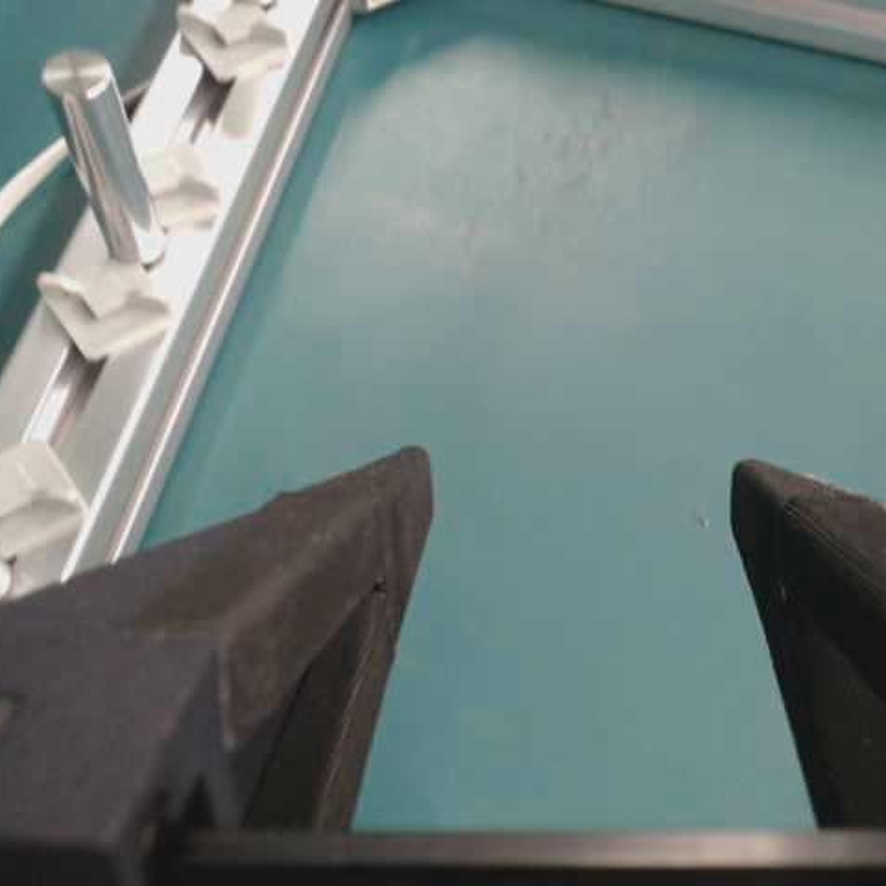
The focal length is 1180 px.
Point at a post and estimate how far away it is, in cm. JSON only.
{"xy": [98, 130], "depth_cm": 21.2}
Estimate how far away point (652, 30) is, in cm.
33.8
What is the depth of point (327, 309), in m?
0.280
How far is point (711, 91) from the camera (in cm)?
32.9
